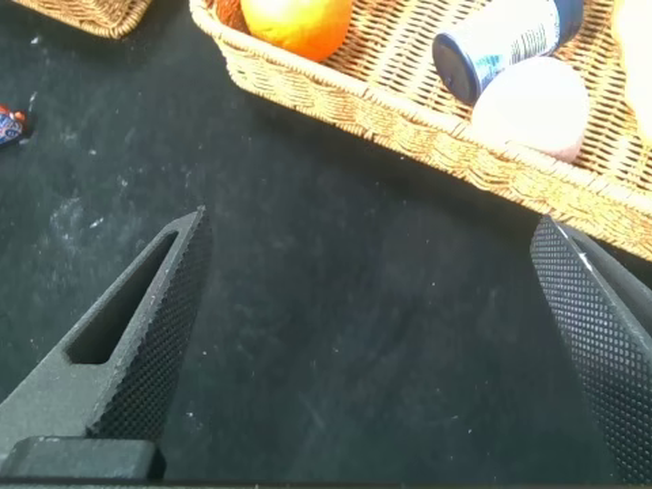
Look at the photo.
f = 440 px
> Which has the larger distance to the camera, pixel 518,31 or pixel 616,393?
pixel 518,31
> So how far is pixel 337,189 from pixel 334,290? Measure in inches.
2.8 in
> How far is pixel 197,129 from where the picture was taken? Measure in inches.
13.3 in
